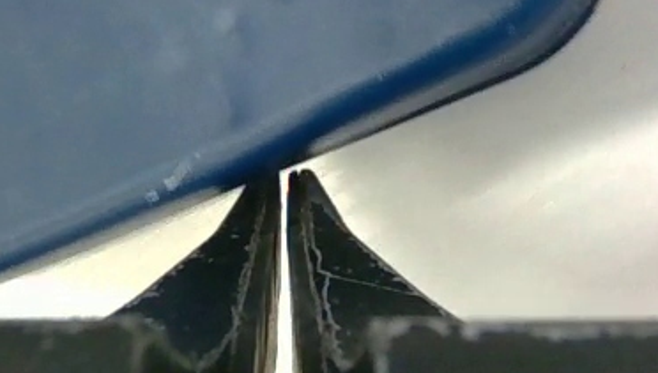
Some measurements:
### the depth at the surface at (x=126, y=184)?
0.111 m

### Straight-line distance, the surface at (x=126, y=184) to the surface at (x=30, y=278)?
0.112 m

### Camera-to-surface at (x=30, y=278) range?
0.207 m

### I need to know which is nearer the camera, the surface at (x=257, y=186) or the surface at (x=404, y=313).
The surface at (x=404, y=313)

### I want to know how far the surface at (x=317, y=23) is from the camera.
0.098 m

